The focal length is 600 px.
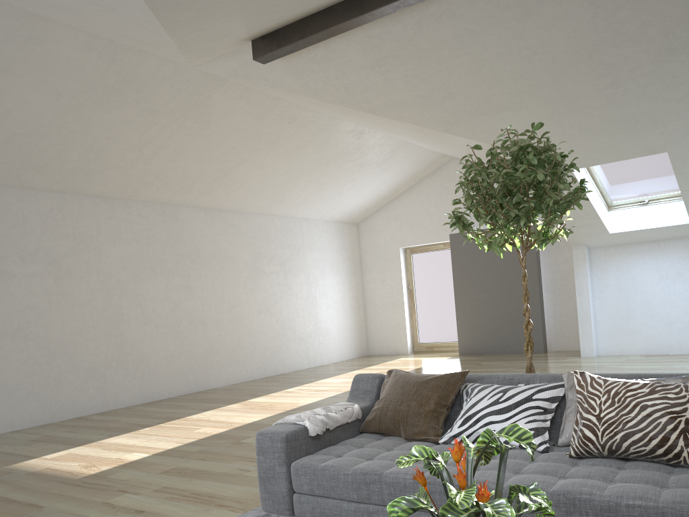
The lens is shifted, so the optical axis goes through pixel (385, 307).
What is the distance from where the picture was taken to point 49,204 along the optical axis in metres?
7.21

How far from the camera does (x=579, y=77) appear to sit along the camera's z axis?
563 centimetres

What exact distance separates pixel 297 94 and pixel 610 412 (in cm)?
521

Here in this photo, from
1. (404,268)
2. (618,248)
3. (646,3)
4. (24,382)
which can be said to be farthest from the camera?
(404,268)

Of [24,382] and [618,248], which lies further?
[618,248]

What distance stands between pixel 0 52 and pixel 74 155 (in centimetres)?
175

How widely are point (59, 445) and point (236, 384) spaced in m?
3.76

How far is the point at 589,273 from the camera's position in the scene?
9.12m

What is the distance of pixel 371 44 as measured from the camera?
556 cm

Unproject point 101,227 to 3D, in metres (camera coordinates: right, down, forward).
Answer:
(-3.69, -1.04, 7.75)

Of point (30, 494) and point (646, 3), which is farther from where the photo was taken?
point (646, 3)

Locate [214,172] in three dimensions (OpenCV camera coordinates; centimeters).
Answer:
(-239, -189, 832)

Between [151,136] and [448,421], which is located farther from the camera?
[151,136]

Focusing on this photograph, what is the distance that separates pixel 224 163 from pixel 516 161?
594 cm

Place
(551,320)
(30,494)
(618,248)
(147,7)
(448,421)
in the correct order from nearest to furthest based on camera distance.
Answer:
(448,421) < (147,7) < (30,494) < (618,248) < (551,320)

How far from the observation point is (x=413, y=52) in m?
5.59

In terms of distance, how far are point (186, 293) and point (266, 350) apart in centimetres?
184

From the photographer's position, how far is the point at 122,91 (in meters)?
6.11

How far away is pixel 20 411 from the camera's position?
678 cm

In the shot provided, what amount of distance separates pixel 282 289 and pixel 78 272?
3659mm

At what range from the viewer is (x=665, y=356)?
8.43m

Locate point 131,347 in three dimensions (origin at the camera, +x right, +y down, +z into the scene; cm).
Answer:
(-340, 52, 799)

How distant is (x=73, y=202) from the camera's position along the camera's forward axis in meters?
7.46
